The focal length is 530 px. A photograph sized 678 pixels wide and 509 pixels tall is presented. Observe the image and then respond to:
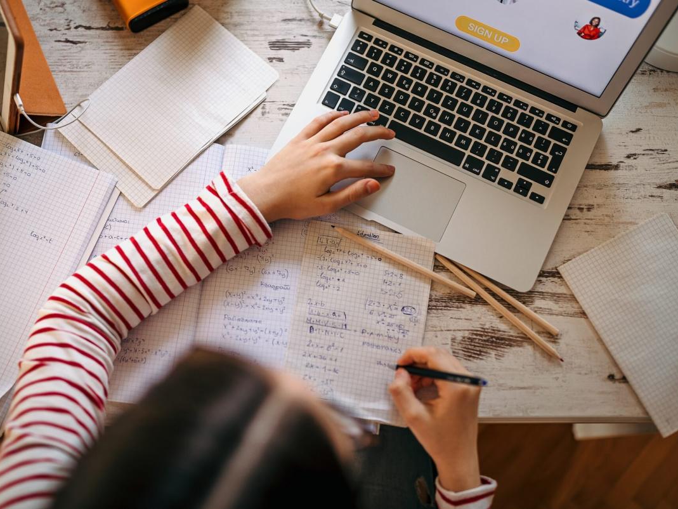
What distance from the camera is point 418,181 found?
0.76 m

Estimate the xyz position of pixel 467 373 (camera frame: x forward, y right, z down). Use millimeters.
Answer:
(698, 165, 154)

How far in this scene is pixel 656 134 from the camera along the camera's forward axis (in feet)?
2.70

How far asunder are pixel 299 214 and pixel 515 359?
349 mm

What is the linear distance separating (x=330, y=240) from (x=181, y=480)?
40 centimetres

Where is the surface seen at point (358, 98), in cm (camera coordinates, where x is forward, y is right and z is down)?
(79, 3, -23)

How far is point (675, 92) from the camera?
0.84 meters

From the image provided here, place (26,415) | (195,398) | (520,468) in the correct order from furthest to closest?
(520,468) → (26,415) → (195,398)

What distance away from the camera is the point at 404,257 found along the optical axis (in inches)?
29.1

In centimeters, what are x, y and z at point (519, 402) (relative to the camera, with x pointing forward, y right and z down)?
(71, 24, 19)

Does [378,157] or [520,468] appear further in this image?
[520,468]

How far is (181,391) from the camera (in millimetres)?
472

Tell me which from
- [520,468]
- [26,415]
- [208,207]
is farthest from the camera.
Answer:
[520,468]

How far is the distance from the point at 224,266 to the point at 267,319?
0.31 feet

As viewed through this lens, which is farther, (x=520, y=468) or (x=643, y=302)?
(x=520, y=468)

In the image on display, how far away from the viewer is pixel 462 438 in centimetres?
69

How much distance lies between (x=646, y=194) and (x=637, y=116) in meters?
0.13

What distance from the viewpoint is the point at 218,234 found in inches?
27.3

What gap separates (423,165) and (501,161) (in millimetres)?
111

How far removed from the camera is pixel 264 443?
1.48 feet

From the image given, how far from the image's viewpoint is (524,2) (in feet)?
2.28

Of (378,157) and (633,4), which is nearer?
(633,4)

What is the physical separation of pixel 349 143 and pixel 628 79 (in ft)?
1.21
